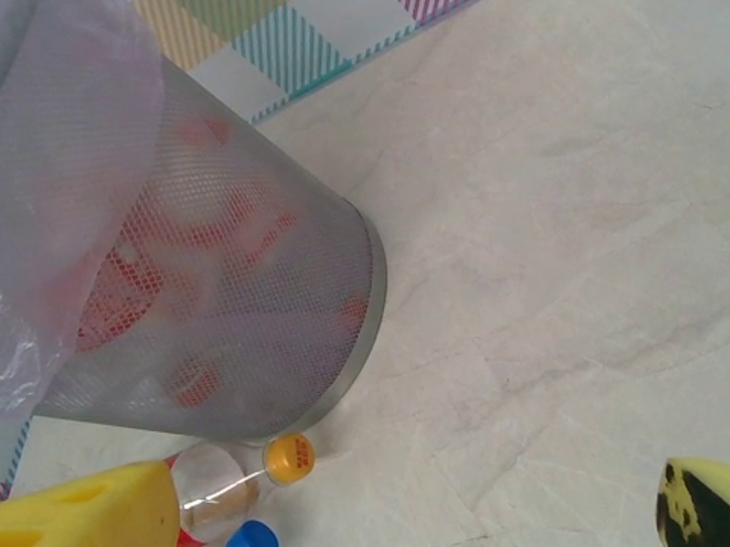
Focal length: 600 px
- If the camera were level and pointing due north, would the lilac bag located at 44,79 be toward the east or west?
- West.
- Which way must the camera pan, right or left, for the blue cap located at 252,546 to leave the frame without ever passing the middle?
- Right.
